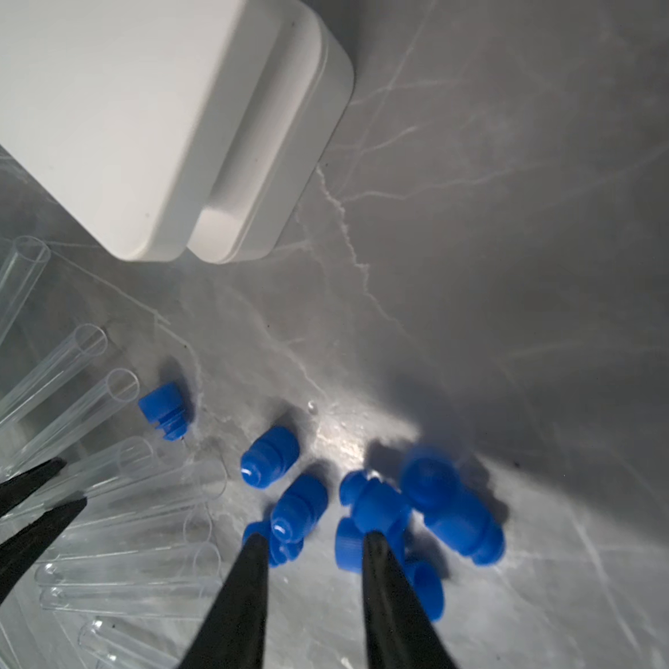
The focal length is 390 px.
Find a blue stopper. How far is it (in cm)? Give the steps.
Position in the image: (272, 454)
Edges: (245, 481), (293, 434)
Apparent size = √((293 − 245)² + (481 − 434)²) = 67 px
Actual size ≈ 2.2 cm
Depth = focal length × actual size ÷ apparent size = 390 × 2.2 ÷ 67 = 12.8 cm
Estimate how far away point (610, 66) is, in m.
0.086
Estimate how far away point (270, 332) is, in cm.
13.8
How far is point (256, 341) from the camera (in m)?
0.141
